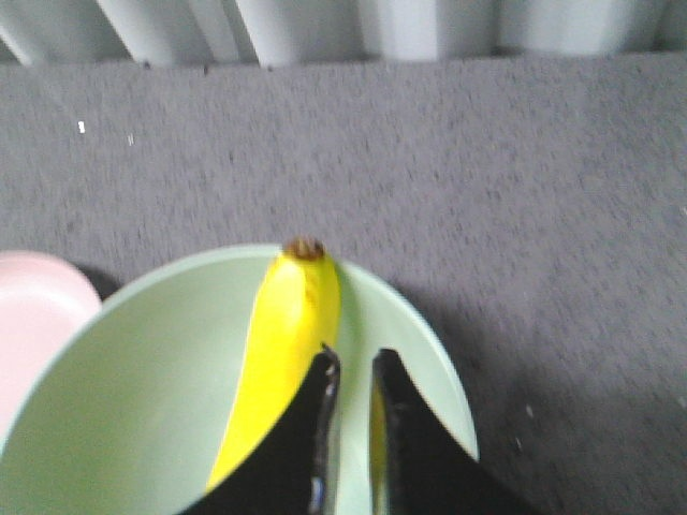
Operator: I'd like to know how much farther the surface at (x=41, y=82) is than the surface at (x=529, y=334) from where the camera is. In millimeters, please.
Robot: Roughly 224mm.
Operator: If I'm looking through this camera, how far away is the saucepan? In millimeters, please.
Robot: I can't tell, because I don't see any saucepan.
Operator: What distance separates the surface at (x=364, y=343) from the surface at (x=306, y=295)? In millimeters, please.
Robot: Roughly 54mm.
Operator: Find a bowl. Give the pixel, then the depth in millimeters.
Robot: (x=119, y=408), 266mm
